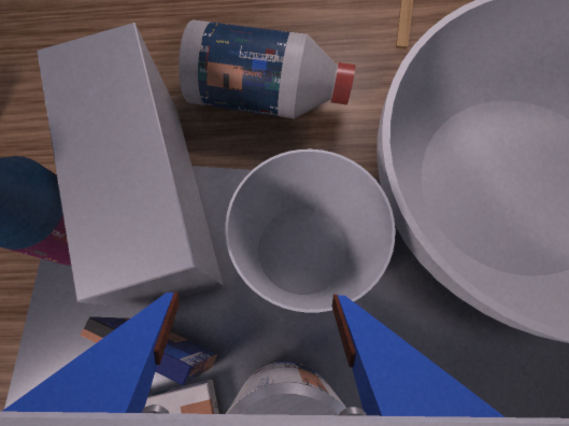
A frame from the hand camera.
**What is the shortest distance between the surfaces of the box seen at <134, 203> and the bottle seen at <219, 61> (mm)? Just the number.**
11

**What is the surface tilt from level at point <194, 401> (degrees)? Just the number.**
0

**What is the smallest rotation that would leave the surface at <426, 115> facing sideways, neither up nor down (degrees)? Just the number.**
55

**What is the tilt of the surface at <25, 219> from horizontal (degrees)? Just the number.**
60

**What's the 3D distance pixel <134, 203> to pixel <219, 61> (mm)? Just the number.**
135

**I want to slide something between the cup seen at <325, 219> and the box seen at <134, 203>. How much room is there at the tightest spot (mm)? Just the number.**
17

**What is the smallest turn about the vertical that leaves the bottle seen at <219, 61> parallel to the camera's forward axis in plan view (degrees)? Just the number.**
81

